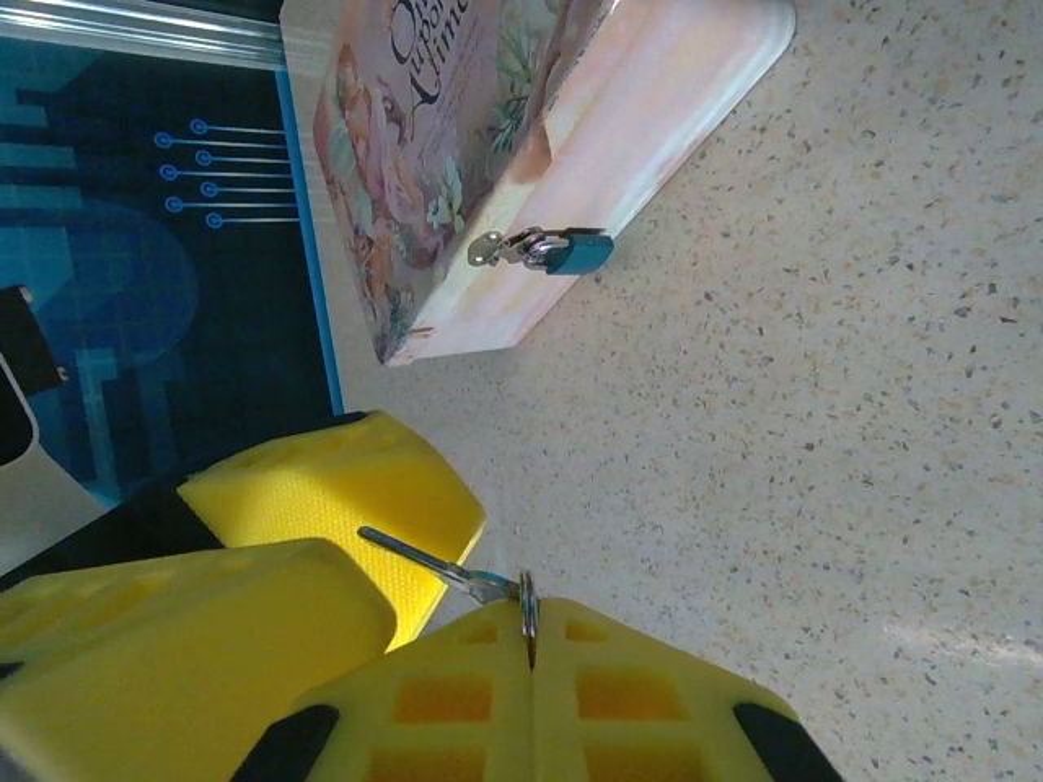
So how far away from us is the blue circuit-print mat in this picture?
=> Its depth is about 70.5cm.
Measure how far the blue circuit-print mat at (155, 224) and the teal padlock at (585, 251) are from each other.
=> They're about 61.8cm apart.
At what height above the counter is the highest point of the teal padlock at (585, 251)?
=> It reaches 4.3cm.
